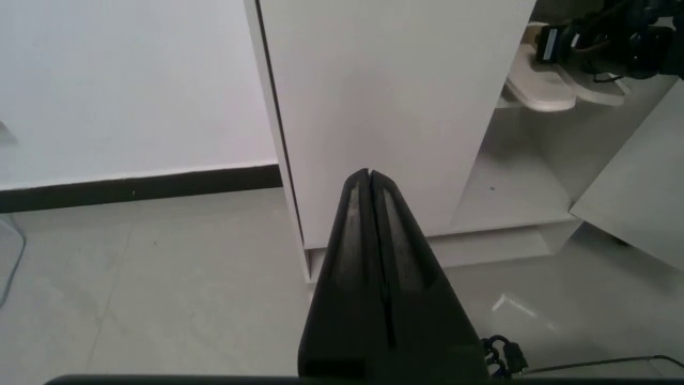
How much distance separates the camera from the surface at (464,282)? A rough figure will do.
approximately 56 cm
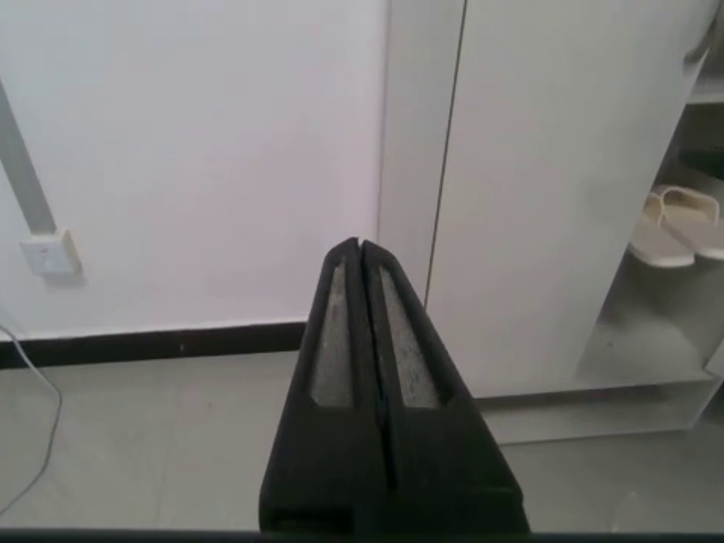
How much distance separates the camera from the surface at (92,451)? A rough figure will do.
approximately 65 cm
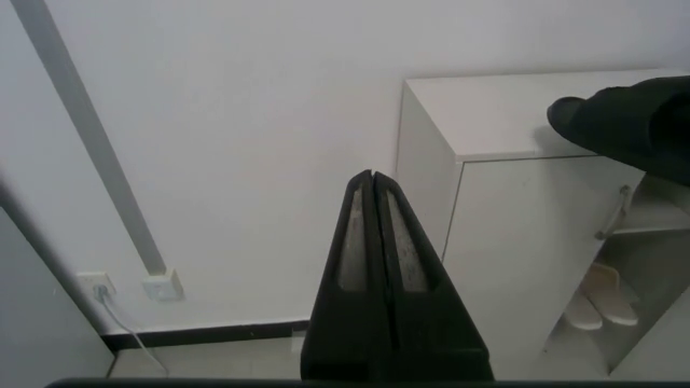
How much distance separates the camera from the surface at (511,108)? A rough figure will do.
approximately 42 cm
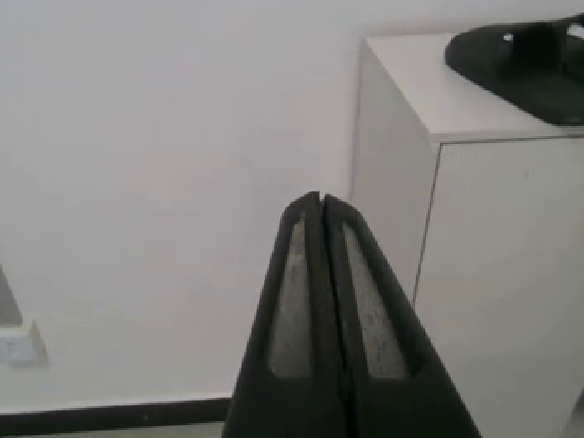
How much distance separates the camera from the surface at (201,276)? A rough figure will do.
approximately 72 cm
